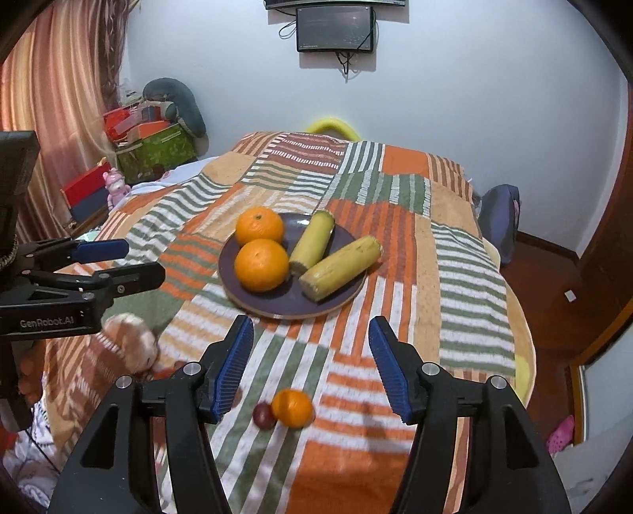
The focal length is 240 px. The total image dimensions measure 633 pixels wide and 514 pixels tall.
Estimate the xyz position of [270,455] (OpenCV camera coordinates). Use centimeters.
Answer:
(-3.3, 16.3, 15.7)

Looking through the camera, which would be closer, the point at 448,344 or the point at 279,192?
the point at 448,344

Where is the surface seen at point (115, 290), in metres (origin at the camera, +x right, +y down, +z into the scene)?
(-0.114, 0.016, 0.110)

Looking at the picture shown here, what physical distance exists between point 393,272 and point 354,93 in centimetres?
120.1

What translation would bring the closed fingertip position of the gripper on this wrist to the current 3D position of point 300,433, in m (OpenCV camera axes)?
(-0.009, 0.118, 0.053)

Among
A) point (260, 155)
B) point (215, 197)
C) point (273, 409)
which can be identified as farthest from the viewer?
point (260, 155)

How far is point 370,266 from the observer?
0.320 metres

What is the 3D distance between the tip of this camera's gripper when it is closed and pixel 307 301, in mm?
156

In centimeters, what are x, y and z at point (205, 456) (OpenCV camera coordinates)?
(-2.6, 4.8, 4.2)

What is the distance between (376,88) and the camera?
3.337 feet

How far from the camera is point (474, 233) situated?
40.5cm

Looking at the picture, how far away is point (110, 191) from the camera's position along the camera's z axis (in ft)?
2.478

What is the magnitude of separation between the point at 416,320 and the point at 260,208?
0.811 ft

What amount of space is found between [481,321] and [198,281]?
0.381 meters

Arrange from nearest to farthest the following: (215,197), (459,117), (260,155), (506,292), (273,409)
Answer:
(273,409), (506,292), (215,197), (260,155), (459,117)

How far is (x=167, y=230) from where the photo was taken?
1.246 feet

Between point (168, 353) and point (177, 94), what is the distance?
1658 mm

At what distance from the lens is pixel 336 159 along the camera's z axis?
0.582 metres

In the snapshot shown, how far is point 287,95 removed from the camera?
1173 millimetres

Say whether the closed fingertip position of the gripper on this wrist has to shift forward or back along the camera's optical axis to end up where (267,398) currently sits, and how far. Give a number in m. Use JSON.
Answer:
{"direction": "forward", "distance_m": 0.073}

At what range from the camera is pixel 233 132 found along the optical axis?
4.636ft

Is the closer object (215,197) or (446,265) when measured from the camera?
(446,265)

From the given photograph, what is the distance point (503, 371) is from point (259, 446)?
28.1 centimetres

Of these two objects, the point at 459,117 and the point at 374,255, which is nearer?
the point at 374,255

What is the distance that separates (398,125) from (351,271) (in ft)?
3.985

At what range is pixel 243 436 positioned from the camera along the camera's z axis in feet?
0.556

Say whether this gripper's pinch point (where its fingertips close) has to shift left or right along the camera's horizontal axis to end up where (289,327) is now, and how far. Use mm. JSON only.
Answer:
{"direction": "left", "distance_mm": 23}
